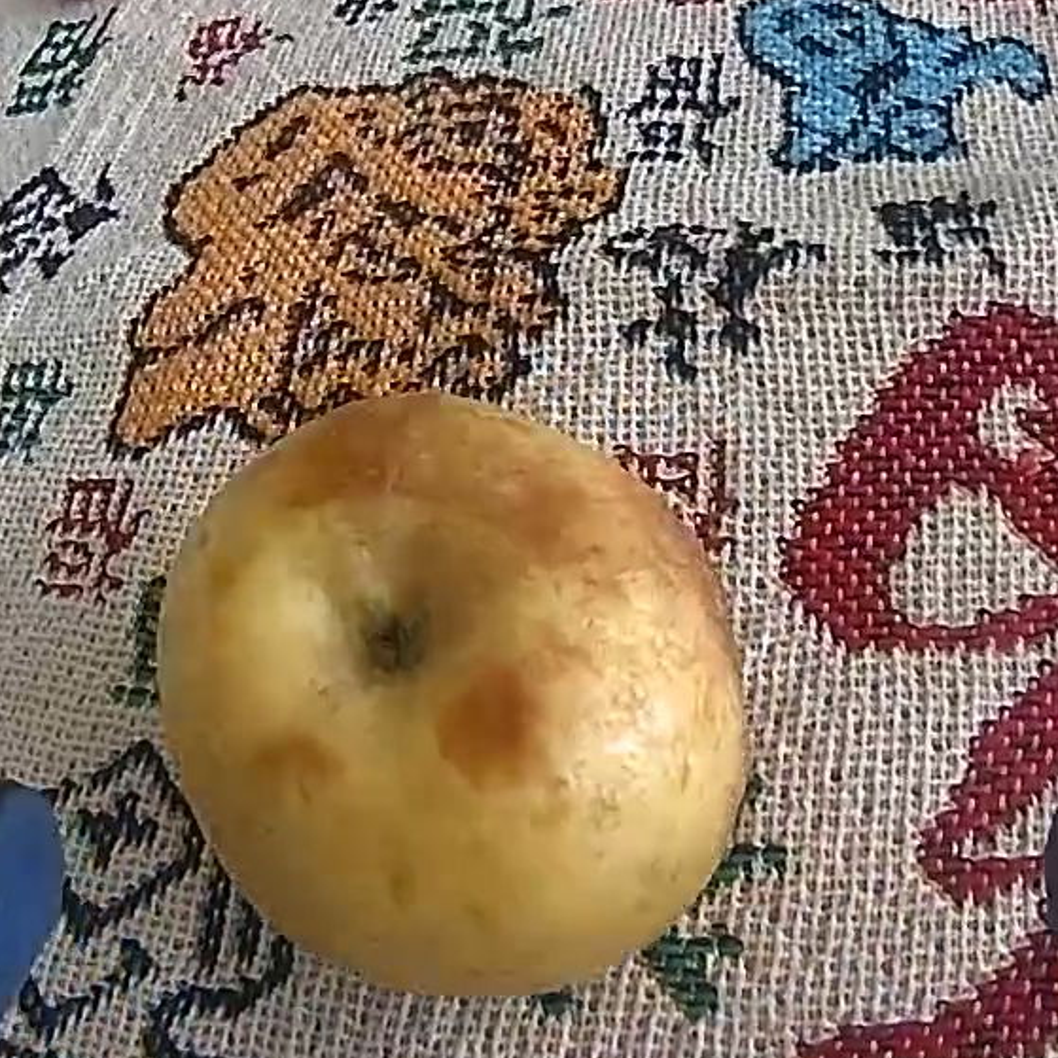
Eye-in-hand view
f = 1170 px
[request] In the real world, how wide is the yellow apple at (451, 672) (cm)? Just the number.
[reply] 5.8
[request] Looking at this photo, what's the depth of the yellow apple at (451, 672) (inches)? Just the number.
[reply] 4.2
